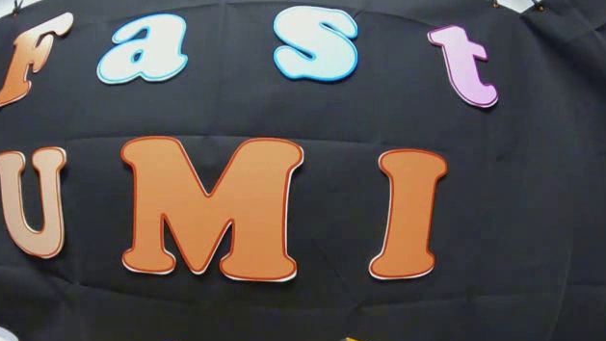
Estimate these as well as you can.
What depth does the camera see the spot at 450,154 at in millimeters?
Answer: 666 millimeters
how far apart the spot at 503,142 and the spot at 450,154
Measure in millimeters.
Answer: 189 millimeters
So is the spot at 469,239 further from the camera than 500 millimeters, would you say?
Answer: yes
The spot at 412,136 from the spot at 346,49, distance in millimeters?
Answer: 264 millimeters
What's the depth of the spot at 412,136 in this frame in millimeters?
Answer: 659 millimeters
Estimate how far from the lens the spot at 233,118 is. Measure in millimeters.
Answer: 622 millimeters
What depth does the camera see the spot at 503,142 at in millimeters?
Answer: 684 millimeters
